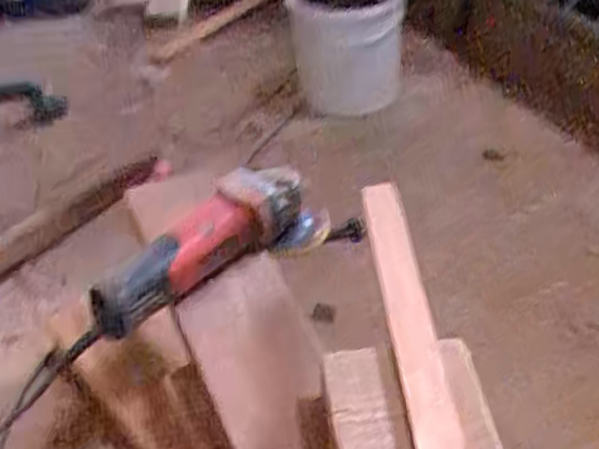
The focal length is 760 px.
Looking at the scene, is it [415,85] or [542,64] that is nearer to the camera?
[542,64]

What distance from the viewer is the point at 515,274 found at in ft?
3.244

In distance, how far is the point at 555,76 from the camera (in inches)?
43.80

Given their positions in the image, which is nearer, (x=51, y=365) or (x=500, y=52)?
(x=51, y=365)

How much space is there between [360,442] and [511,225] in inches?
21.92

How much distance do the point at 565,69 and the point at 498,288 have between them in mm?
356

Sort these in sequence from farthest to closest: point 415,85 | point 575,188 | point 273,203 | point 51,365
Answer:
point 415,85, point 575,188, point 51,365, point 273,203

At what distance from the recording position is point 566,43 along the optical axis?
42.69 inches

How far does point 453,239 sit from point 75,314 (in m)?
0.527

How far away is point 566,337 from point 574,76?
404 millimetres

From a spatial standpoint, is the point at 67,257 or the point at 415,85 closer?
the point at 67,257

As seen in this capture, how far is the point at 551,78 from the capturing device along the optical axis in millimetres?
1112

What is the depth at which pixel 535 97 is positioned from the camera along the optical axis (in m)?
1.124

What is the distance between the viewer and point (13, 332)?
1029 millimetres

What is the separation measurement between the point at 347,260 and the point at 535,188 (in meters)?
0.351

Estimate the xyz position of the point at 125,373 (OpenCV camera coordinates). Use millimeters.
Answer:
(-197, 169, 858)

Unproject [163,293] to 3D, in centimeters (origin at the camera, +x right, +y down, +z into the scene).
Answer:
(-13.4, 6.8, 74.7)

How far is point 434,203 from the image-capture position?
104.2 cm

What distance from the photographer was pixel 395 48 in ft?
3.933

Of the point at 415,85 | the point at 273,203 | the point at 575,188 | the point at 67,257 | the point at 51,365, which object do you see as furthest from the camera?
the point at 415,85

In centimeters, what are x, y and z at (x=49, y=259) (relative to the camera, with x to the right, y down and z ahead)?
(-33.4, 4.6, 101.2)

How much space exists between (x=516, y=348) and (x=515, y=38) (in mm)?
444

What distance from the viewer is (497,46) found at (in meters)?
1.094
